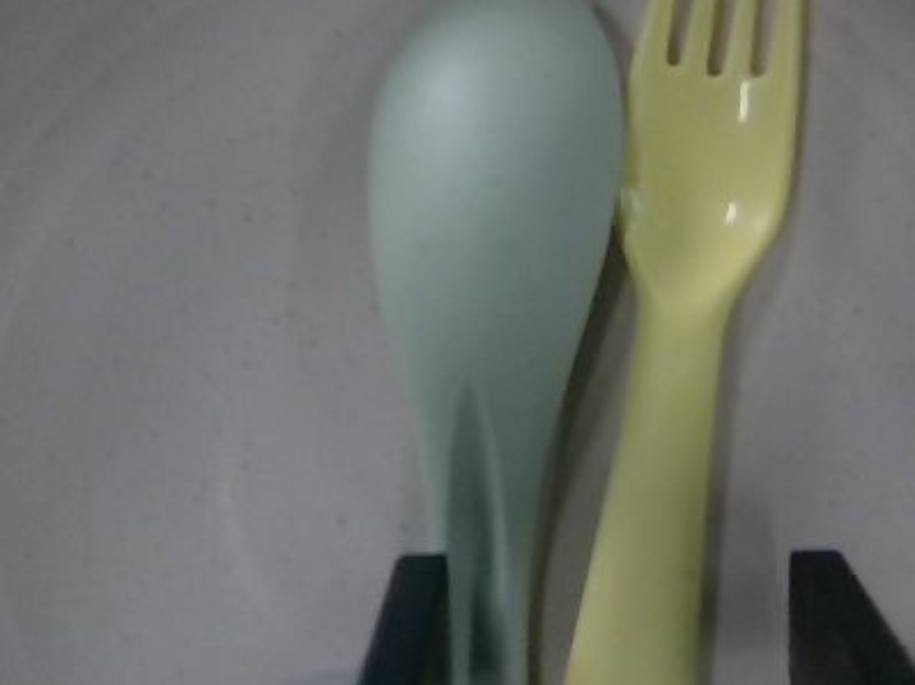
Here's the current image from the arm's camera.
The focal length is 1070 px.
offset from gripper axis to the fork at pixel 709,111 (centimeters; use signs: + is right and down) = (1.3, -7.5)
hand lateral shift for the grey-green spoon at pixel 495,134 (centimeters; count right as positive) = -1.8
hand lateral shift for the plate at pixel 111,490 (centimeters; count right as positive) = -7.8
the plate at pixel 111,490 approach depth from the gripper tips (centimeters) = 0.6
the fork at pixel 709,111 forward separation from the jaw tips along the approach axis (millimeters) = 5
